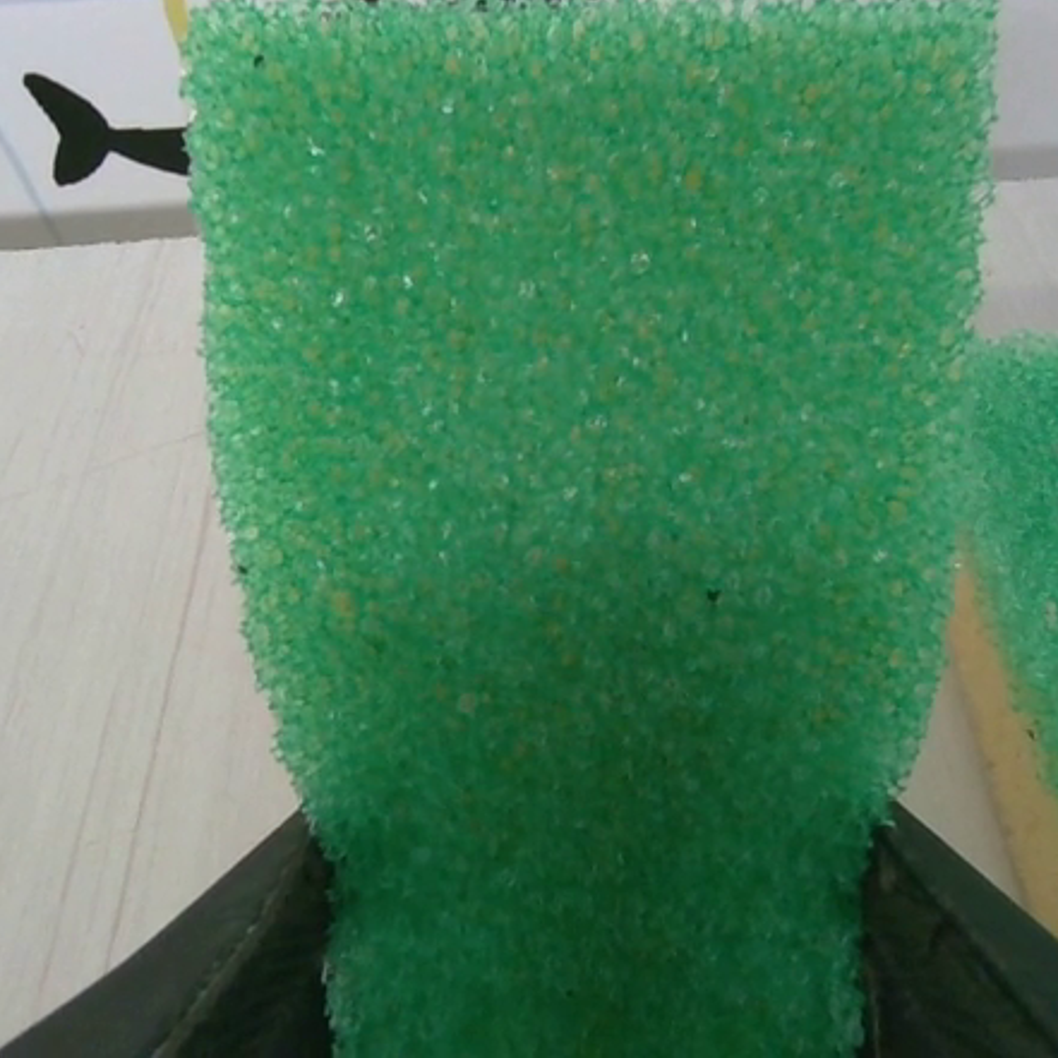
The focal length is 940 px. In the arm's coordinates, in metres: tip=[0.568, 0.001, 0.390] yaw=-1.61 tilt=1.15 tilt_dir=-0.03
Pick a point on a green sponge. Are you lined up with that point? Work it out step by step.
Green sponge: at (596, 289)
Going straight down, the gripper lands at: (600, 826)
Error right in the picture: about 0.000 m
Error up in the picture: about 0.017 m
Picture right, in the arm's axes = (cos(yaw), sin(yaw)) = (cos(-1.61), sin(-1.61)) = (-0.039, -0.999)
Picture up, in the arm's axes = (-sin(yaw), cos(yaw)) = (0.999, -0.039)
Move = error right * picture right + error up * picture up = 0.000 * (-0.039, -0.999) + 0.017 * (0.999, -0.039) = (0.017, -0.001) m
Target = tip + move = (0.568, 0.001) + (0.017, -0.001) = (0.585, 0.000) m
Length of the move = sqrt(0.017^2 + (-0.001)^2) = 0.017 m
Lined up (within 0.02 m)? 0.017 < 0.02, so yes
